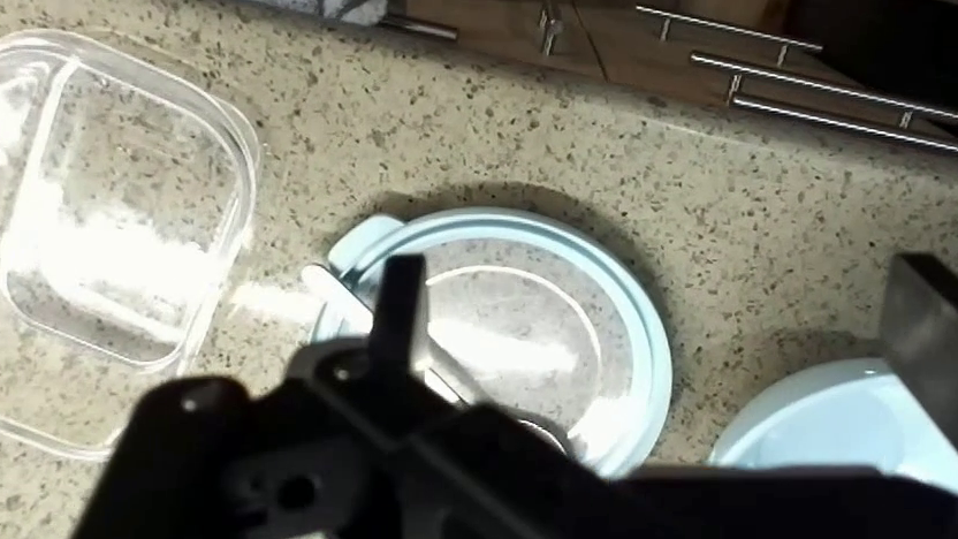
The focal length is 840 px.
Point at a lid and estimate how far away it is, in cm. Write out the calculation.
Pixel: (547, 325)
Endpoints: (415, 220), (665, 415)
Apparent size = √((665 - 415)² + (415 - 220)²) = 317 px
Real size ≈ 16.5 cm
Distance from the camera = focal length · real size / apparent size = 840 · 16.5 / 317 = 43.7 cm
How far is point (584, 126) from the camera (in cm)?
40.3
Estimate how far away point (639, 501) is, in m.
0.081
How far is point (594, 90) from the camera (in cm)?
40.1
